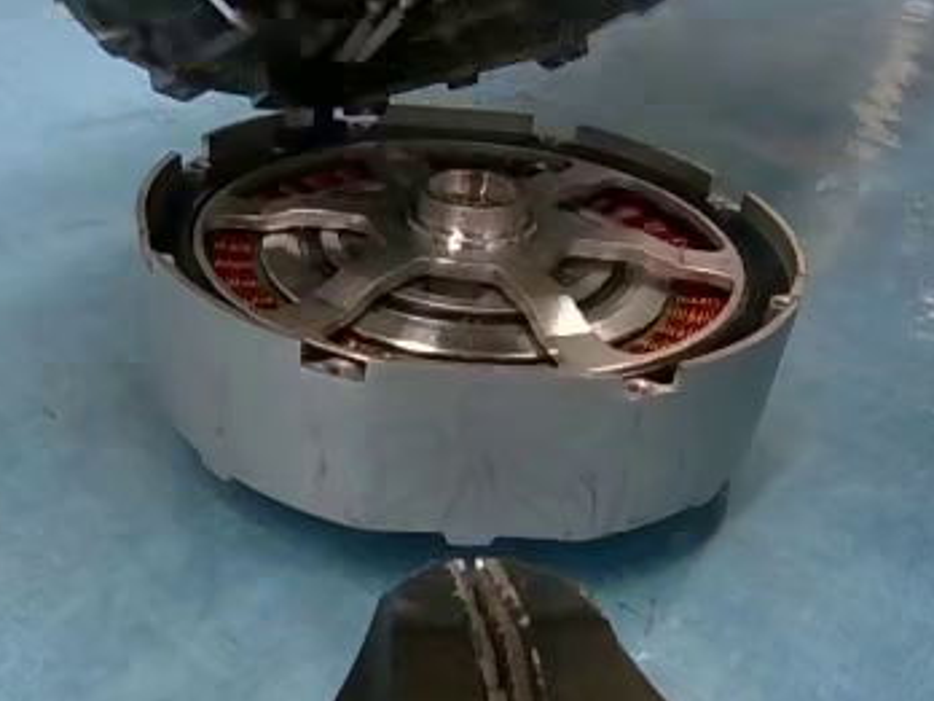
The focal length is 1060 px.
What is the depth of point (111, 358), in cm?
17.3
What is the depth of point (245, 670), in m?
0.122
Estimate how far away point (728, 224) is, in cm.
15.7
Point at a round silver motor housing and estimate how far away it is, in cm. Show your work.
Position in the image: (556, 449)
Edge pixels: (147, 275), (773, 376)
Size in the image = sqrt((773 - 147)^2 + (376 - 275)^2) = 634 px
Actual size: about 7.9 cm
Distance = focal length * actual size / size in the image = 1060 * 7.9 / 634 = 13.2 cm
